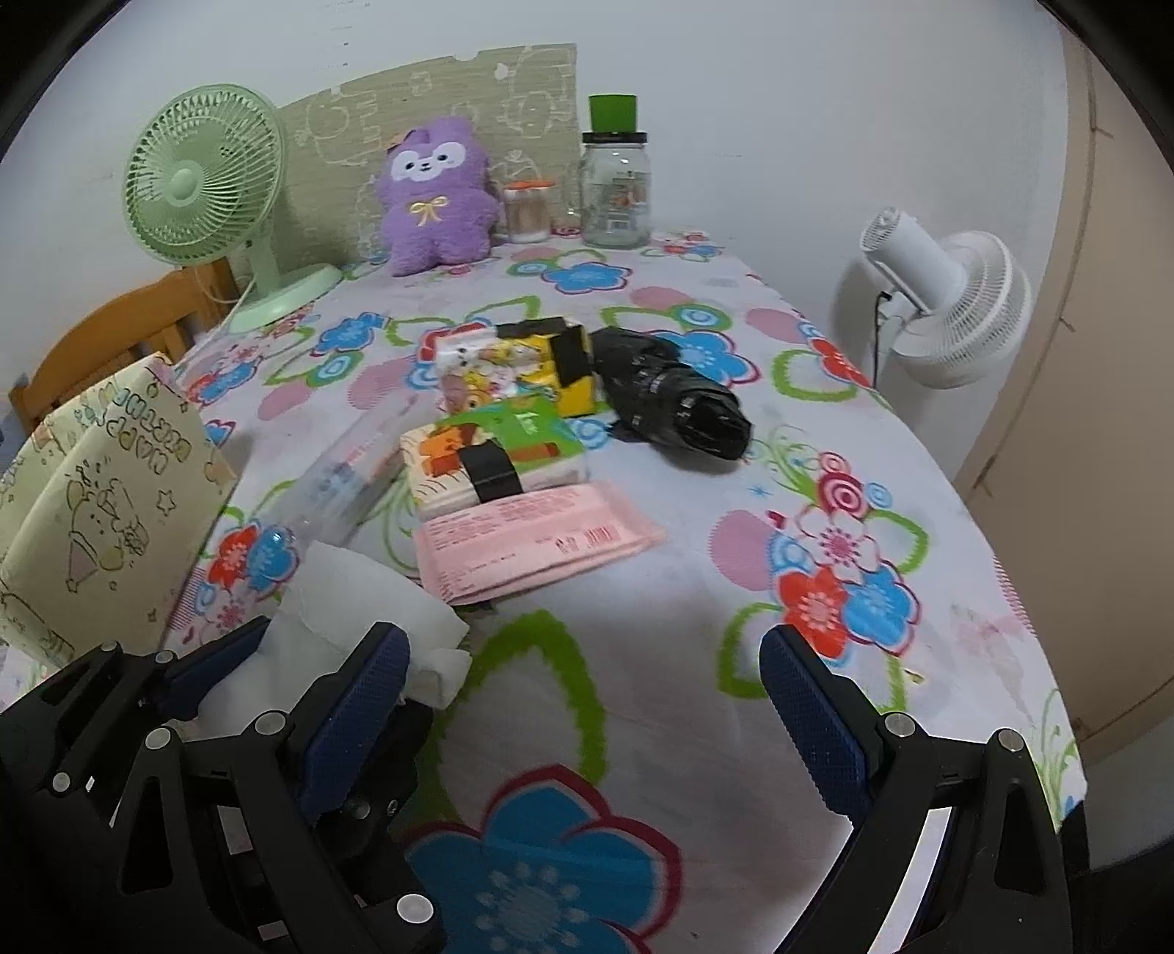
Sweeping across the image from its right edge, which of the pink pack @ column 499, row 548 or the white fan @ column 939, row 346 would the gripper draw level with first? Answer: the white fan
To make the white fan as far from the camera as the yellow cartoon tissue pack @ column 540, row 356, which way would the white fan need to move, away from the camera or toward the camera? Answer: toward the camera
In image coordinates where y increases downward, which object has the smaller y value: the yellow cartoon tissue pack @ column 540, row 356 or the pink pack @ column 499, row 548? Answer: the yellow cartoon tissue pack
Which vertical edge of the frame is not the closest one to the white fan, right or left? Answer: left
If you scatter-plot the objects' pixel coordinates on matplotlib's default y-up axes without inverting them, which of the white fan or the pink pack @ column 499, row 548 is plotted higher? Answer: the pink pack
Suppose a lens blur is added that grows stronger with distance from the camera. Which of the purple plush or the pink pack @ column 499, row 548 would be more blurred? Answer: the purple plush
